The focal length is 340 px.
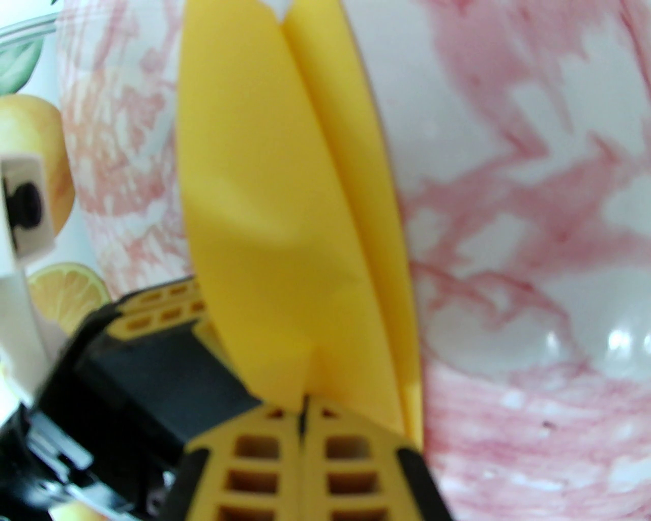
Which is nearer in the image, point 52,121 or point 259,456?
point 259,456

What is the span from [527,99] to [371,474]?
0.269 feet

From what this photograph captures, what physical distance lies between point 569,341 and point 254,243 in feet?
0.282

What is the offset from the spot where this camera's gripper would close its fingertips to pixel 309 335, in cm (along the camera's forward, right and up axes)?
(0.0, -0.2, 2.5)

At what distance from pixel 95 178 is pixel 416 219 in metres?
0.316

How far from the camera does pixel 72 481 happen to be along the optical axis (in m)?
0.064

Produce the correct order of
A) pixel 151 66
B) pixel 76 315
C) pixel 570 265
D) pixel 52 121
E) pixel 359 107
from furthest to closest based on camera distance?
1. pixel 76 315
2. pixel 52 121
3. pixel 151 66
4. pixel 359 107
5. pixel 570 265

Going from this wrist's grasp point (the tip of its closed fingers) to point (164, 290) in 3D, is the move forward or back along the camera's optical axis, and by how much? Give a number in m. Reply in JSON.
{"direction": "forward", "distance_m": 0.038}

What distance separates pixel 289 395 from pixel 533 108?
0.091 meters

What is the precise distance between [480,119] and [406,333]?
0.062 meters

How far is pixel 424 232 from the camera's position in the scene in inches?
3.19

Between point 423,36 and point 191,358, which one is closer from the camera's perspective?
point 423,36

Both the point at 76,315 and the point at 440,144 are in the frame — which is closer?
the point at 440,144

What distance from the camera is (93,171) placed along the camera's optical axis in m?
0.283

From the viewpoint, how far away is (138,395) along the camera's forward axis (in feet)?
0.283

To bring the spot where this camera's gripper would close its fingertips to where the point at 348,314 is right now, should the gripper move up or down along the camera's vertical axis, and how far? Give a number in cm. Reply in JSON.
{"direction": "up", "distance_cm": 3.1}

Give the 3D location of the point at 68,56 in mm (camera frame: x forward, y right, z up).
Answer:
(269, -286, 229)

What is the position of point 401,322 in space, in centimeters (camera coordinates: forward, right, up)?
(9.4, 2.7, -2.2)

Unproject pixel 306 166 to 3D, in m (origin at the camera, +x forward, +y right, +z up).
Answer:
(0.082, 0.000, 0.020)

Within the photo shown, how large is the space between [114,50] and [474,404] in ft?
0.884

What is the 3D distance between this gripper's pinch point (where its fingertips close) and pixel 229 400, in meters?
0.026

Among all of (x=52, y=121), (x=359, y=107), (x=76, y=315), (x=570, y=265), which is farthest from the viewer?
(x=76, y=315)

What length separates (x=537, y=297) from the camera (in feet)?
0.213

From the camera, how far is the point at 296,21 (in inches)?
3.04

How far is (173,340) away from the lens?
8.6 centimetres

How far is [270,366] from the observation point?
0.088m

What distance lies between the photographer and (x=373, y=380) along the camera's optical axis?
0.092 metres
